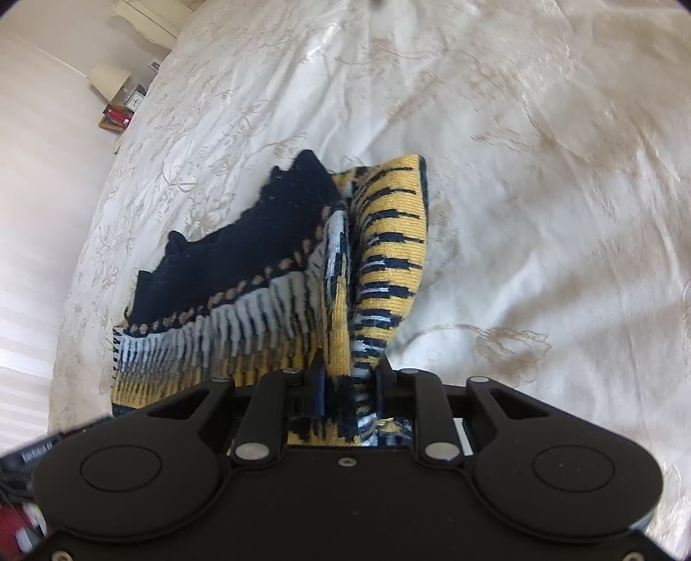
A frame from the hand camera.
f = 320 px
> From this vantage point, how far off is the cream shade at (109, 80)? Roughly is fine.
111 cm
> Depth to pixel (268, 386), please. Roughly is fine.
9 cm
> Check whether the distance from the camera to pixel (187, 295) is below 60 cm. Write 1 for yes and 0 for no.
1
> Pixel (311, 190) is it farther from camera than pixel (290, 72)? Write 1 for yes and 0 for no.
0
